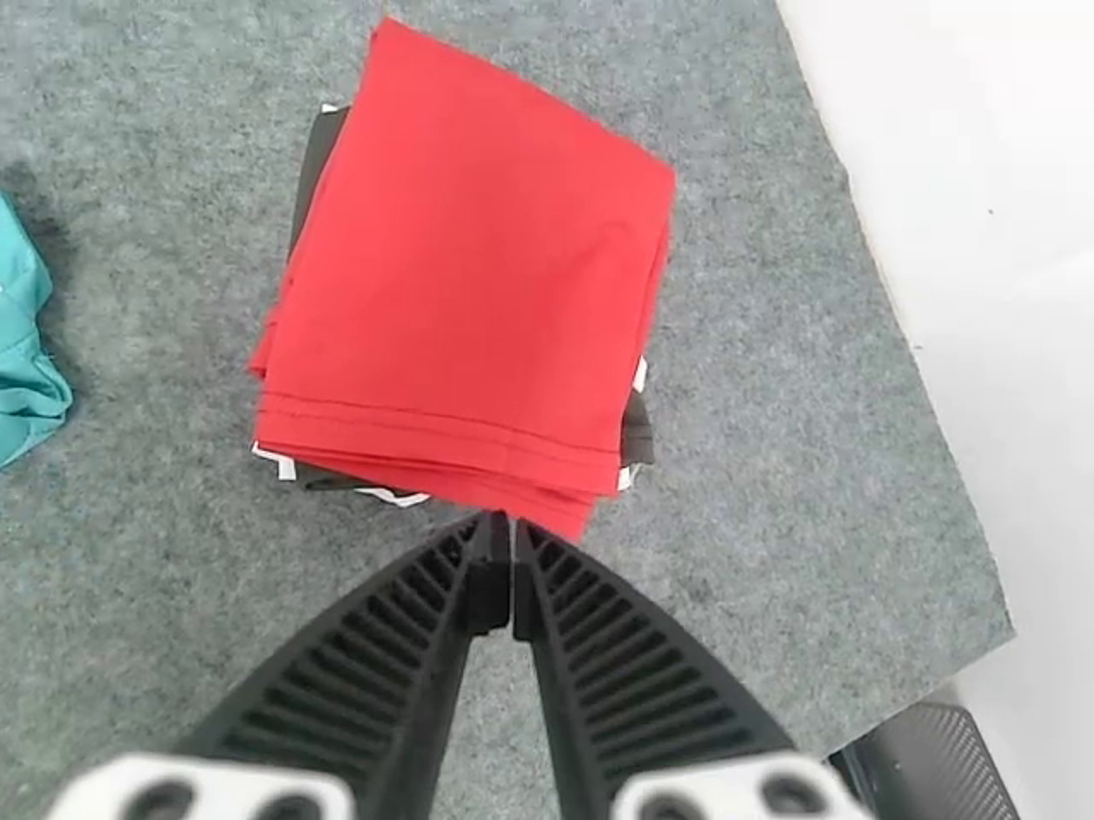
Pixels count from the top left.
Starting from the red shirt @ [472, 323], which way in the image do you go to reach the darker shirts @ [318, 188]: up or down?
up

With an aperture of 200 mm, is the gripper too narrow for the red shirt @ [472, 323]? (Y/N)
N

